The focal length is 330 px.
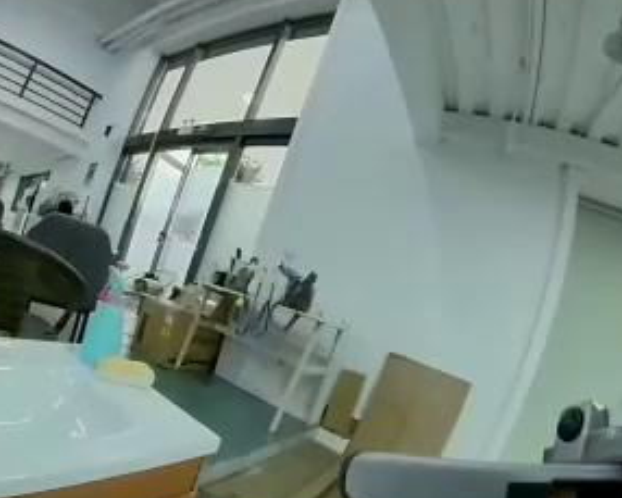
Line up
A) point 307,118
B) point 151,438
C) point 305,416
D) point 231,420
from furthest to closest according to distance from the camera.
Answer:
point 307,118 → point 305,416 → point 231,420 → point 151,438

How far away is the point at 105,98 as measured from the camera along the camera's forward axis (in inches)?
213.63

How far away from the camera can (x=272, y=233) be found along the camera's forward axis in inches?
120.39

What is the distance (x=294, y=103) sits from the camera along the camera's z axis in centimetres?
388.4

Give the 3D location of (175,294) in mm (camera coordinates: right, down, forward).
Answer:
(-1353, 419, 3105)

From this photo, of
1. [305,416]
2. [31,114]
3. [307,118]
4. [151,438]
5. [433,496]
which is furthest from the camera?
[31,114]

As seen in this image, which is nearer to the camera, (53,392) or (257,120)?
(53,392)

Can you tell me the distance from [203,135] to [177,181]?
70.6 cm

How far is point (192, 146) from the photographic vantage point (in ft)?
14.315

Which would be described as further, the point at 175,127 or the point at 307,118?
the point at 175,127

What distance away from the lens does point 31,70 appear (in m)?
4.295

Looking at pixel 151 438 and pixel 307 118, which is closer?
pixel 151 438

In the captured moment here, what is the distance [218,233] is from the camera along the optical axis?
3721 millimetres

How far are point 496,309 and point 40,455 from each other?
2540mm

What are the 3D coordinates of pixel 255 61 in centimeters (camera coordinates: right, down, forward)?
(-65.0, -260.6, 449.1)

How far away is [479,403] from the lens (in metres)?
2.020

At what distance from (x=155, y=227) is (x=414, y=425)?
3.889 metres

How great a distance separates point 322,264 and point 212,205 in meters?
1.740

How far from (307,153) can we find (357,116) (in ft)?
1.844

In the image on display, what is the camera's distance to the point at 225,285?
228.5cm

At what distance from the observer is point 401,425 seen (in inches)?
82.17

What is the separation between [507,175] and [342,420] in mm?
2209

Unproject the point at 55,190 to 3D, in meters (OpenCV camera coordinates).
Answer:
(-4.101, -1.242, 4.588)
